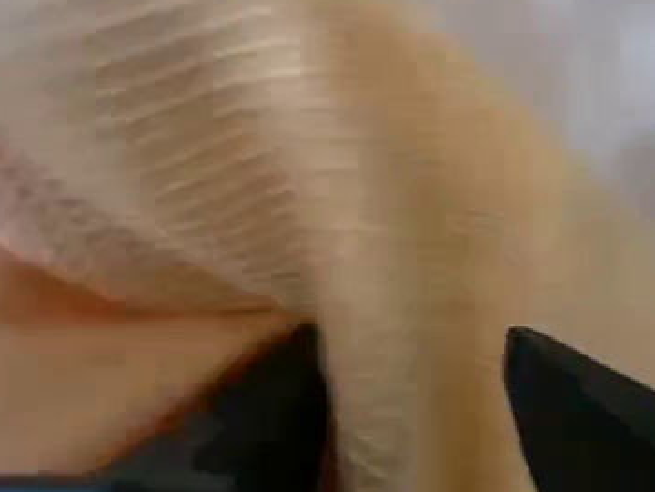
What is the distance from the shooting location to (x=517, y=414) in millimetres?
98

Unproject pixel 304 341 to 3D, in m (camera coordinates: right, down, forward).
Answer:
(-0.004, 0.016, 0.096)

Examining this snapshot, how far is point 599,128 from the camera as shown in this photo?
21.9 cm

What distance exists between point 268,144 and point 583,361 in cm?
6.7

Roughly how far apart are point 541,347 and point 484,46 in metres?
0.151

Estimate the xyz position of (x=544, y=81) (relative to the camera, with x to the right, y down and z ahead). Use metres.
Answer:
(0.082, -0.062, 0.217)

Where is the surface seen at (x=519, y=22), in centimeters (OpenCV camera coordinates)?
(7.4, -8.6, 22.3)

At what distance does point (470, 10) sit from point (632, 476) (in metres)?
0.190

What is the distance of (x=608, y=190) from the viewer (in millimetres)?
208

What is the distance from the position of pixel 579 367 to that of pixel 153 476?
6.0 cm

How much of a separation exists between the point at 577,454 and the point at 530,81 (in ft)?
0.553

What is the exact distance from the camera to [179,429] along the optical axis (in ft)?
0.223

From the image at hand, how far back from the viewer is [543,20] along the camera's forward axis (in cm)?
22.8

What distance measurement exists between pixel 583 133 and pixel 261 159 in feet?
0.494

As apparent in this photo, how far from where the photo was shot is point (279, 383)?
3.15 inches

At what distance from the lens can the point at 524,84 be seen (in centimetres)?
21.2

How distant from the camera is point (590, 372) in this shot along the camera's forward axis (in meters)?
0.082

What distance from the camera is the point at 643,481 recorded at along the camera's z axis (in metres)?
0.062
